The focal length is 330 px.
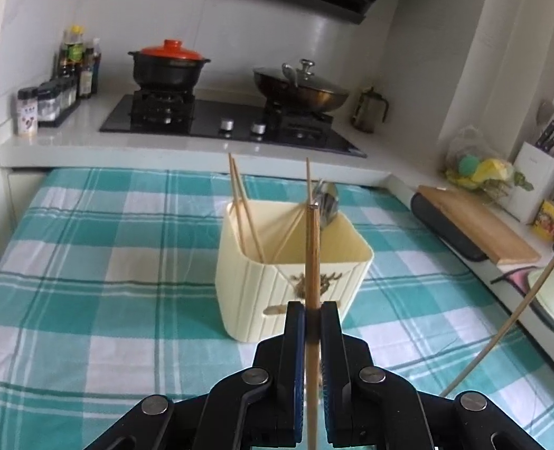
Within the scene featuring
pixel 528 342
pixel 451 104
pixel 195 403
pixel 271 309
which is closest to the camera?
pixel 195 403

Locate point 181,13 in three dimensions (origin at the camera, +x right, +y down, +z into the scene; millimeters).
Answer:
(-363, -757, 963)

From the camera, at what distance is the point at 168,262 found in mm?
464

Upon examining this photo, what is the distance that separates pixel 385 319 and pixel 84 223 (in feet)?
1.68

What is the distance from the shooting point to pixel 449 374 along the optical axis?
14.83 inches

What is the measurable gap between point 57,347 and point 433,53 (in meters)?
1.30

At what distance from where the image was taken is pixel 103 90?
3.364 ft

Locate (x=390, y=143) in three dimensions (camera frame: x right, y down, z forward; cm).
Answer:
(44.1, -32.5, 120.5)

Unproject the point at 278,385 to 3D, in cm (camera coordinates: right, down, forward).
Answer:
(0.0, 4.1, 7.6)

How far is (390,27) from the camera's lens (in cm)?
117.6

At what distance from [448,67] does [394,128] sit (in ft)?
1.12

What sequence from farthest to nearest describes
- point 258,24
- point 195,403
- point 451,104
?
point 258,24 → point 451,104 → point 195,403

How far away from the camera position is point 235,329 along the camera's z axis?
0.37m

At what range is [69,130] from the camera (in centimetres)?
66.1

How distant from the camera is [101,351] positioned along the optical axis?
1.016ft

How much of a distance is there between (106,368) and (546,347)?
26.84 inches

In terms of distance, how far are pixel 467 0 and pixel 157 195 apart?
3.716 ft

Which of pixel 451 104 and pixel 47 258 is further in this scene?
pixel 451 104

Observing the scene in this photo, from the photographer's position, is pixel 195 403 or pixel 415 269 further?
pixel 415 269

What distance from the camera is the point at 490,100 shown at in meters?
0.93

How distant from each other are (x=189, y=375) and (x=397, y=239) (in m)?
0.52

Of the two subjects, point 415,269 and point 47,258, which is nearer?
point 47,258

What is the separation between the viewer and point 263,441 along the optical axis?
0.07 m
